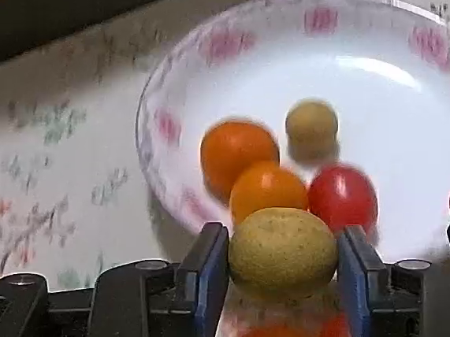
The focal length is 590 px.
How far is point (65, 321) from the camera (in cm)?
9.2
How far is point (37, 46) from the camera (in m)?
0.351
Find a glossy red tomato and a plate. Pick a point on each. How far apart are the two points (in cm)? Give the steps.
Glossy red tomato: pixel (340, 194), depth ≈ 24.1 cm
Plate: pixel (428, 105), depth ≈ 31.1 cm
Gap in the image plane ≈ 6.5 cm
Depth gap = 31.1 − 24.1 = 7.0 cm
Straight-line distance = √(gap in the image plane² + depth gap²) = √(6.5² + 7.0²) = 9.6 cm
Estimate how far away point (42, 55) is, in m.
0.342
